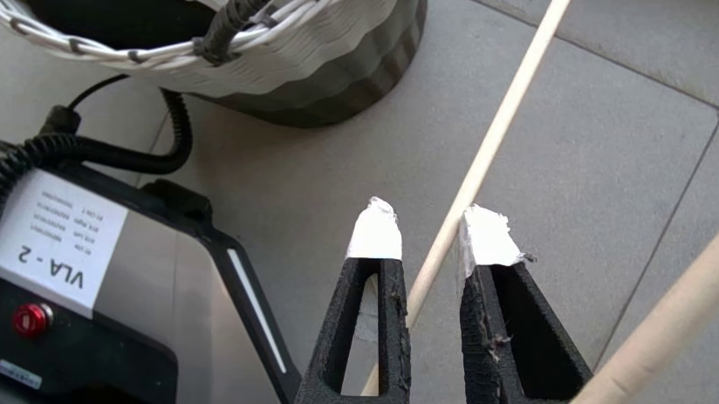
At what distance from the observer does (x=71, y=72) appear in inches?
29.51

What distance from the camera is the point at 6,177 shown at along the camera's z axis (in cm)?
45.5

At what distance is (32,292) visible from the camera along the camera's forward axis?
1.564 ft

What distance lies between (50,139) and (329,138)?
1.005 feet

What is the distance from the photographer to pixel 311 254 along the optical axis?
0.69 metres

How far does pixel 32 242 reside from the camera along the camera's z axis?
1.549ft

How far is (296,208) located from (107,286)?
10.83 inches

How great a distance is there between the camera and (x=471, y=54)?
2.209 ft

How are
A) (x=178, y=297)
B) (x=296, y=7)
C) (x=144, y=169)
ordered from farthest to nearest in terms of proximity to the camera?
1. (x=144, y=169)
2. (x=178, y=297)
3. (x=296, y=7)

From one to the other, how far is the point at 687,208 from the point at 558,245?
0.490ft

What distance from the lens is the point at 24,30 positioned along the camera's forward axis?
37.0cm

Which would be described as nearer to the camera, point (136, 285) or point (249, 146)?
point (136, 285)

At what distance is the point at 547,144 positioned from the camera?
2.162 ft

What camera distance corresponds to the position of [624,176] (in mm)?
644

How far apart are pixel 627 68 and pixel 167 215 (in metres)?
0.52

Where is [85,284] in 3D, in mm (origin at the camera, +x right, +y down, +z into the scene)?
(-222, 67, 465)

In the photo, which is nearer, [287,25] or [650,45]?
[287,25]

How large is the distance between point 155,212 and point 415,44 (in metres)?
0.35

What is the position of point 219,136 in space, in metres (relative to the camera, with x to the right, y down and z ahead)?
(-0.171, -0.079, 0.715)

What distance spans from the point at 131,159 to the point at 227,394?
10.09 inches

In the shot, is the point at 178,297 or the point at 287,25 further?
the point at 178,297

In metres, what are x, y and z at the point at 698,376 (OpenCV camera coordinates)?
(0.387, 0.199, 0.619)

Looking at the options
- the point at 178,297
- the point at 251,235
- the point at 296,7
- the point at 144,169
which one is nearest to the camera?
the point at 296,7
